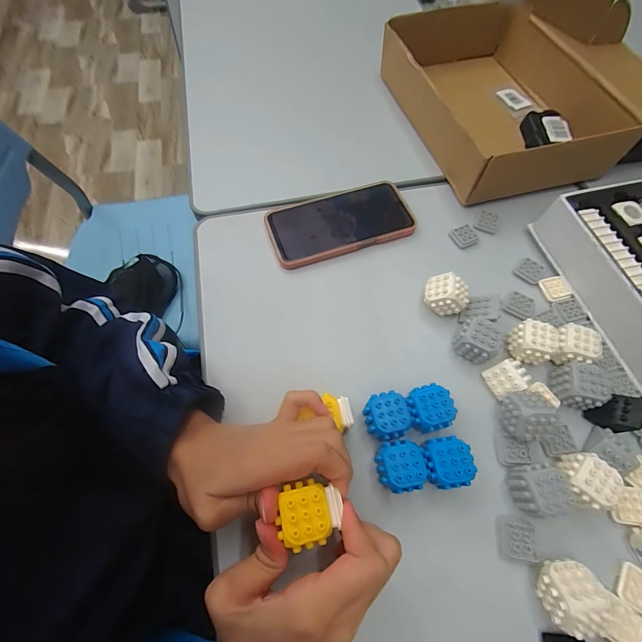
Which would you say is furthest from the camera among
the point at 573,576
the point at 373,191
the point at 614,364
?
the point at 373,191

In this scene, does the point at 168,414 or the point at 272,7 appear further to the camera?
the point at 272,7

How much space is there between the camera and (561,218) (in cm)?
34.7

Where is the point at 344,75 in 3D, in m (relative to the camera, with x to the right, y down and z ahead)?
(0.083, -0.869, 1.158)

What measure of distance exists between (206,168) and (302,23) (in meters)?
0.592

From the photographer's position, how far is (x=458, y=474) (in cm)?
24.8

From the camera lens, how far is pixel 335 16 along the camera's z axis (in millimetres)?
912

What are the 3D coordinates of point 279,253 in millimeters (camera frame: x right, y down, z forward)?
(-47, -76, 371)

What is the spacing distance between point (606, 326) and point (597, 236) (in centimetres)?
9.0

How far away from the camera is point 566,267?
1.114 ft

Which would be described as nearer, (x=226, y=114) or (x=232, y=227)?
(x=232, y=227)

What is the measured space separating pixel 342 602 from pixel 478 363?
231 mm

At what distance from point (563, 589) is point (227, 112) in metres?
1.375

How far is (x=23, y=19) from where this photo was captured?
5.324 ft

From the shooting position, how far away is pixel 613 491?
245mm

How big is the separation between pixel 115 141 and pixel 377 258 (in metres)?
1.515

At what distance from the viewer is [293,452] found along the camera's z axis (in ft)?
0.683

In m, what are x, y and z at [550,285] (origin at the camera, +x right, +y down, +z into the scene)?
(0.249, -0.038, 0.356)

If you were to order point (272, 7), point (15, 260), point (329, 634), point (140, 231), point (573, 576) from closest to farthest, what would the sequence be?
point (329, 634) → point (573, 576) → point (15, 260) → point (140, 231) → point (272, 7)

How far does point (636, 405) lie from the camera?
28.0 cm

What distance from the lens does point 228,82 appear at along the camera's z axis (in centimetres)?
106.1

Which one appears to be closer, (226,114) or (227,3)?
(227,3)

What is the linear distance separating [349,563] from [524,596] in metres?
0.165
